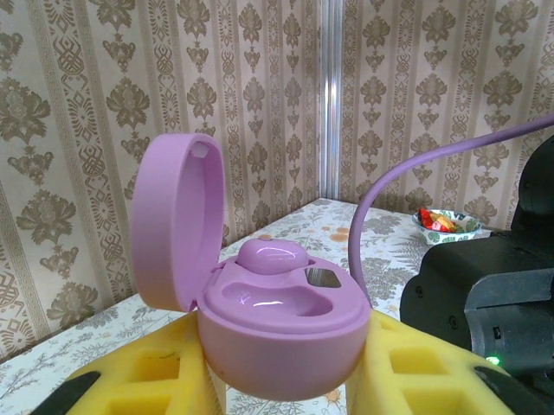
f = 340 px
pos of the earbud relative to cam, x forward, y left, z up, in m (0.091, 0.004, -0.013)
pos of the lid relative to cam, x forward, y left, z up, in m (0.058, 0.020, -0.003)
